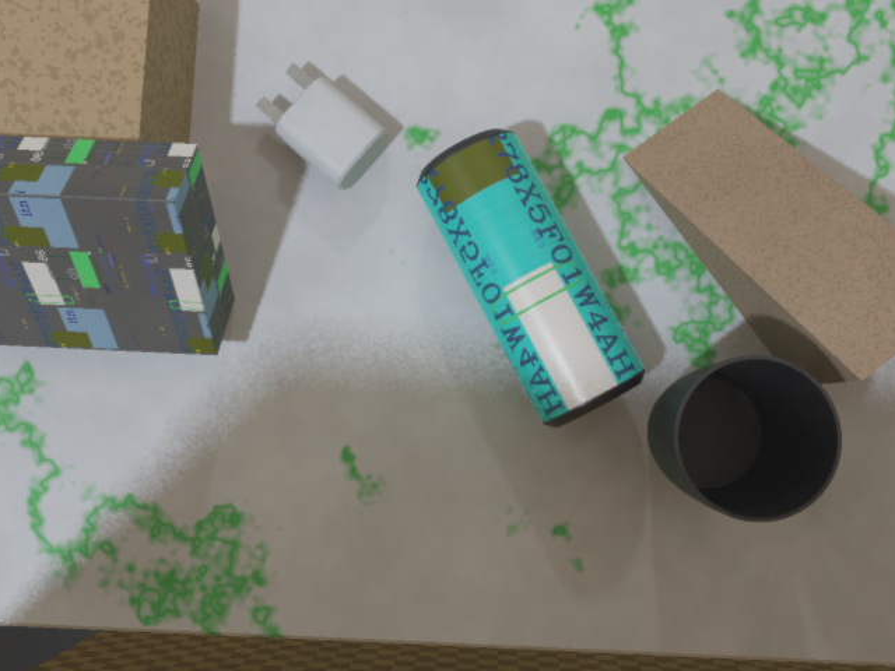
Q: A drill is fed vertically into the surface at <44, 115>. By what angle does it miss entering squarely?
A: 0 deg
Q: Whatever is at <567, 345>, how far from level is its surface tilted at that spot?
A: 4 deg
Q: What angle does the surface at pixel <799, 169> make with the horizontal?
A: 32 deg
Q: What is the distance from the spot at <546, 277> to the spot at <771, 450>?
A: 13.5 centimetres
